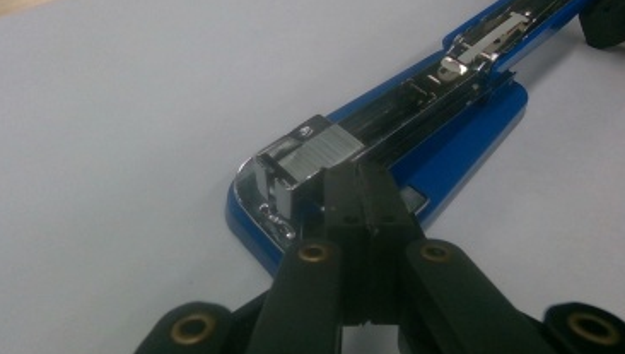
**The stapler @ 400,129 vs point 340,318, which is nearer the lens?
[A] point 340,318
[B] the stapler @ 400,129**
A

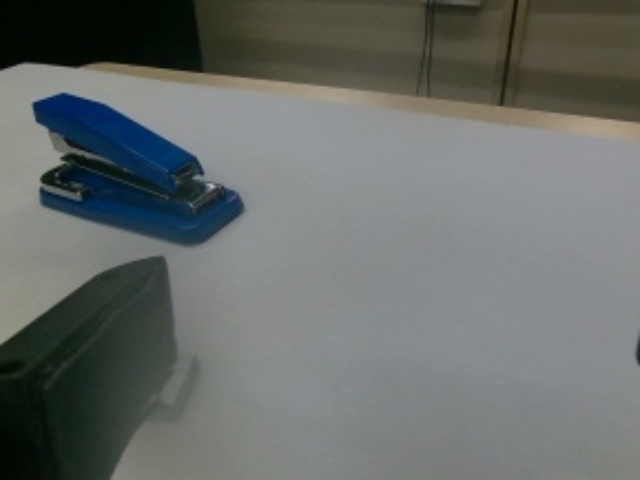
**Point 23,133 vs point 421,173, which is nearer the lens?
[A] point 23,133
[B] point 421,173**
B

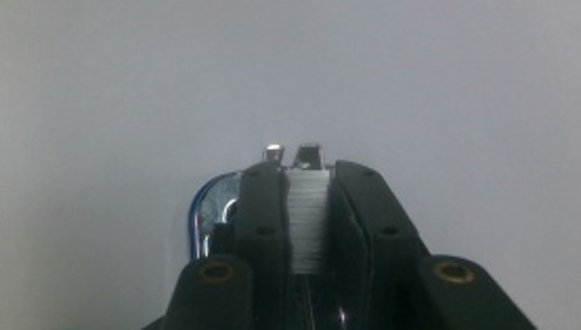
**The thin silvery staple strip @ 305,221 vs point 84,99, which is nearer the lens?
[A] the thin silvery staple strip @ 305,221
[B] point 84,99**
A

